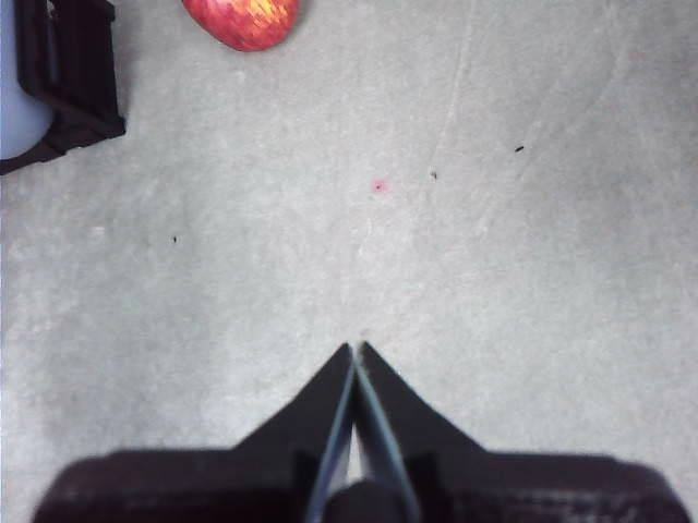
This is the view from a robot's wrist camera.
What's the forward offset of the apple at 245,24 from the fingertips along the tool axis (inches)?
9.5
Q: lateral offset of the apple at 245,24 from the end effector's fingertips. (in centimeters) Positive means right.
-7.2
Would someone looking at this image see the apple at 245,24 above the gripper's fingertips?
yes
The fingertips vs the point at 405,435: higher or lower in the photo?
higher
